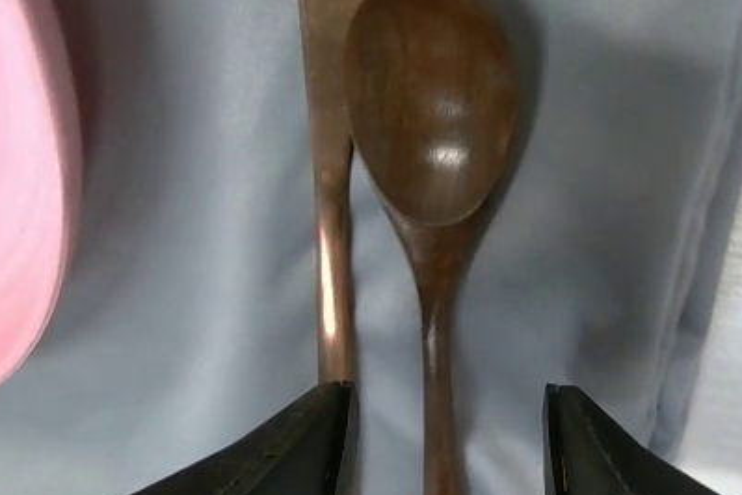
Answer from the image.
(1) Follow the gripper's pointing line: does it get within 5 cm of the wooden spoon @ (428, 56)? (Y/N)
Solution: N.
